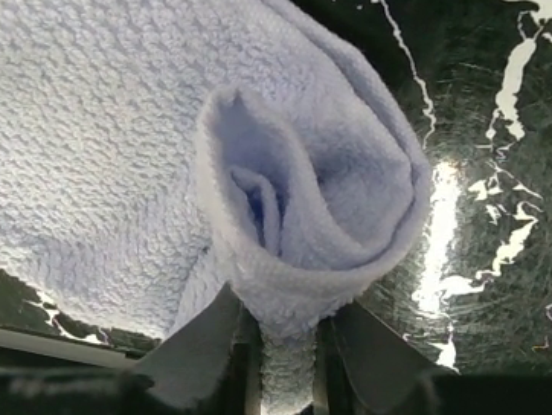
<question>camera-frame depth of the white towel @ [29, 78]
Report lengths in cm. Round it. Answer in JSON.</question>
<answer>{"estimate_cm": 14}</answer>
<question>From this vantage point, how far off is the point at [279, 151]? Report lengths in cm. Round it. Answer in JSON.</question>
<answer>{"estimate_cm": 12}</answer>
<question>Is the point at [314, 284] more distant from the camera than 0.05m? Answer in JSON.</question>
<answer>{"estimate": true}</answer>
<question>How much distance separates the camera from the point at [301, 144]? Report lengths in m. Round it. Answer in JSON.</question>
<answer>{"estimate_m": 0.12}</answer>
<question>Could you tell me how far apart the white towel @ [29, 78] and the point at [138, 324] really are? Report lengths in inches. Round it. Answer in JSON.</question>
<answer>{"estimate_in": 3}</answer>
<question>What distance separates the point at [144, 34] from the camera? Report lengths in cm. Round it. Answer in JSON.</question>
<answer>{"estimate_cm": 13}</answer>
